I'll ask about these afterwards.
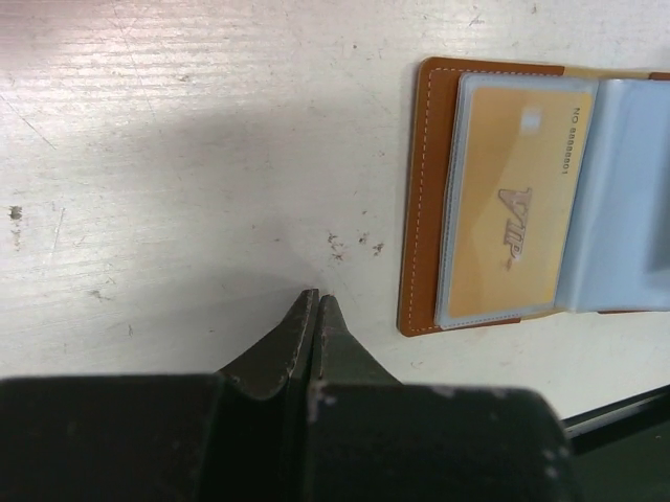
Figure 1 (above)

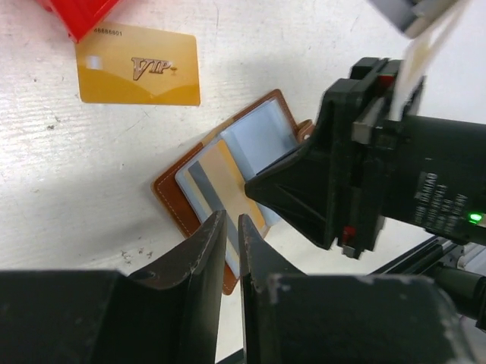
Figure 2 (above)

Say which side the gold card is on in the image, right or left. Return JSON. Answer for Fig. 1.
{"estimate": "right"}
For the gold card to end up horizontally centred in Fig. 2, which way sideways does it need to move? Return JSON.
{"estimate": "right"}
